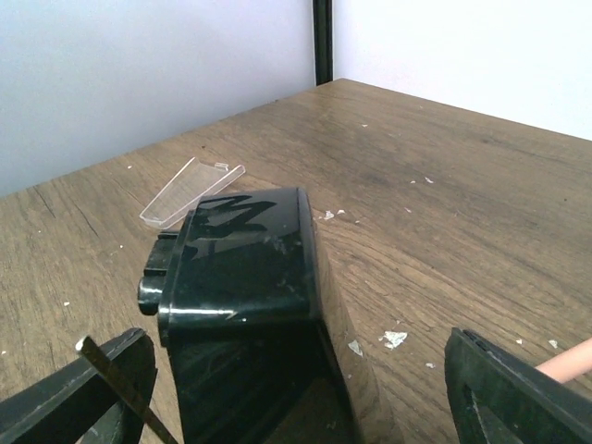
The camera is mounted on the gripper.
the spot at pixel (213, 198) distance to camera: 3 inches
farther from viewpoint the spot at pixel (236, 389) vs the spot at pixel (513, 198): The spot at pixel (513, 198)
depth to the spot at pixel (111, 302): 13 inches
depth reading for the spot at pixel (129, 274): 14 inches
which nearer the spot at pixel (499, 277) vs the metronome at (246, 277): The metronome at (246, 277)
